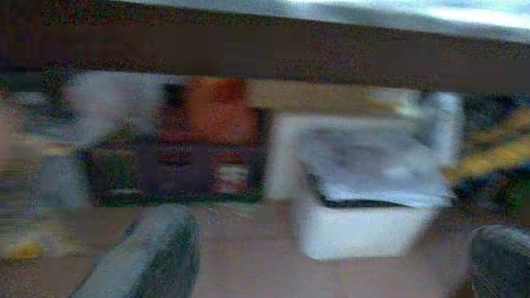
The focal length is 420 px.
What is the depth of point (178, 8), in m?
0.34
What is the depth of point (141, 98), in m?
1.01
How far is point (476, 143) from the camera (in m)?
1.04
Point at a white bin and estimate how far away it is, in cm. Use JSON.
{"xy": [331, 232], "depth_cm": 96.0}
